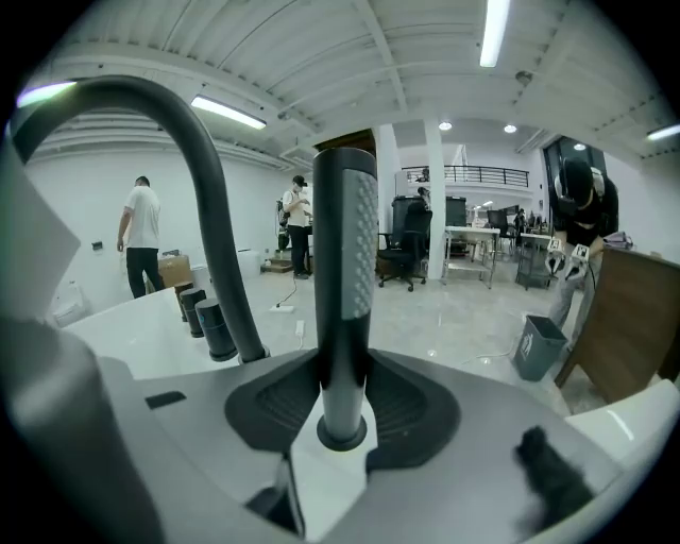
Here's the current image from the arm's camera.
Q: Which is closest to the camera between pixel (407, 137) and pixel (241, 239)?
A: Pixel (241, 239) is closer.
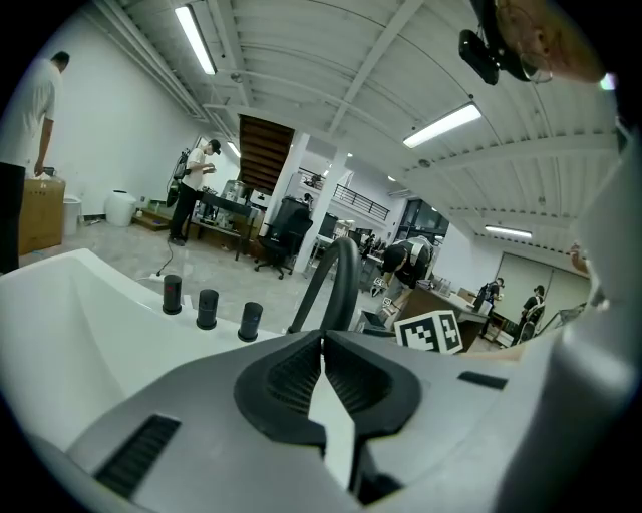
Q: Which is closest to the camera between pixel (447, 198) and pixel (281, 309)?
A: Pixel (281, 309) is closer.
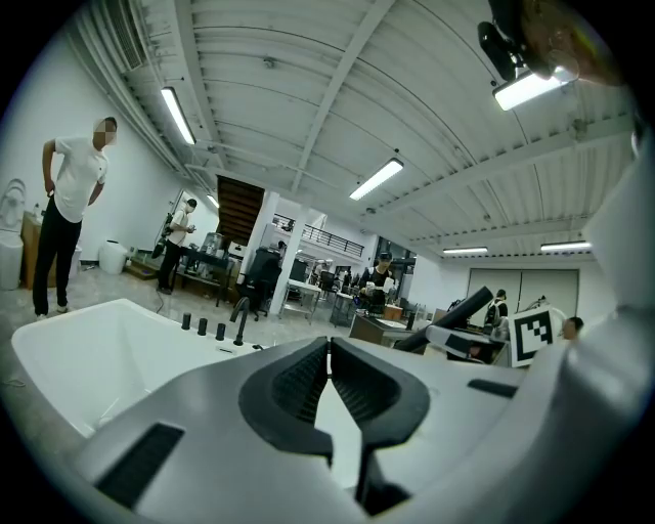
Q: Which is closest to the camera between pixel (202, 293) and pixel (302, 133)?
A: Pixel (302, 133) is closer.
